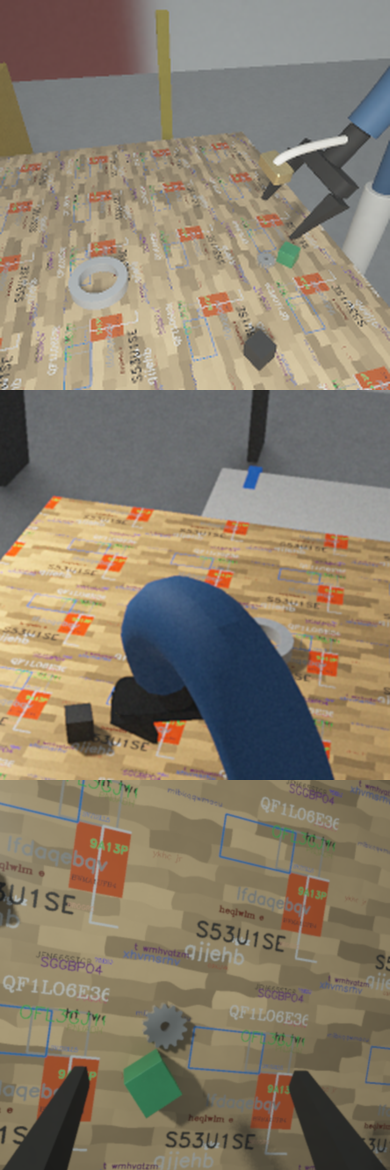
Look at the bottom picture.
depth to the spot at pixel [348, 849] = 31.5 centimeters
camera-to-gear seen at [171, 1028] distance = 25.8 centimeters
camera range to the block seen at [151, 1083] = 22.9 centimeters
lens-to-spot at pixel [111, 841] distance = 25.1 centimeters
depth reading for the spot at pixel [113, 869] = 25.2 centimeters
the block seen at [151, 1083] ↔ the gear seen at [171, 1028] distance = 5.1 centimeters
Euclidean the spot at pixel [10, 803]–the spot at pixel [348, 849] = 32.4 centimeters
